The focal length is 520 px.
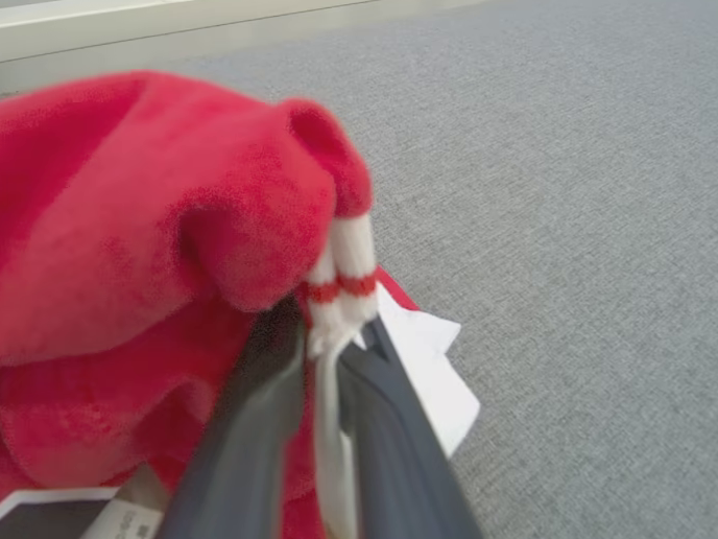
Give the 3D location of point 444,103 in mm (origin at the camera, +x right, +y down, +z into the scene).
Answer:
(41, -81, 251)

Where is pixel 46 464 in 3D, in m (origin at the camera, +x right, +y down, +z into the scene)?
(-0.063, 0.040, 0.098)

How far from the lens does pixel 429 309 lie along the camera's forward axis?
0.567 feet

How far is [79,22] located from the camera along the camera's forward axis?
48.3 centimetres

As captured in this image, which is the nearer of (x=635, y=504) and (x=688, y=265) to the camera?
(x=635, y=504)

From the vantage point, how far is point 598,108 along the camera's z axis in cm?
27.5

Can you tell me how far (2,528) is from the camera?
4.12 inches

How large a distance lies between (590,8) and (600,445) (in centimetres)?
33.7

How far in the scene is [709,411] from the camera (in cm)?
17.2

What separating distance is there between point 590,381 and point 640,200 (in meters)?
0.102

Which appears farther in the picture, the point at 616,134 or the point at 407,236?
the point at 616,134

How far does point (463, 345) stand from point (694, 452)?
72 mm

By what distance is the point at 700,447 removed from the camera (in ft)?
0.536

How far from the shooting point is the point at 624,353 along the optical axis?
0.179 m

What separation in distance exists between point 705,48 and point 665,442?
1.036ft

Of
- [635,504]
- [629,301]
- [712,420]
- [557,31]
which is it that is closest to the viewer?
[635,504]

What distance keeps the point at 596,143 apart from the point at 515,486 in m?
0.175

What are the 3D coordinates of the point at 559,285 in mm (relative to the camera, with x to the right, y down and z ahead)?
(71, 5, 191)

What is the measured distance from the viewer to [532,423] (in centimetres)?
15.7

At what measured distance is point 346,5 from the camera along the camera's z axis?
2.187 ft

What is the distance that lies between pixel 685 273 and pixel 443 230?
9.5cm

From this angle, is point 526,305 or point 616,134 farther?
point 616,134

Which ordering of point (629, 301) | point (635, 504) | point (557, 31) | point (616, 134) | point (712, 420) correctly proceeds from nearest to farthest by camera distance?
point (635, 504) → point (712, 420) → point (629, 301) → point (616, 134) → point (557, 31)
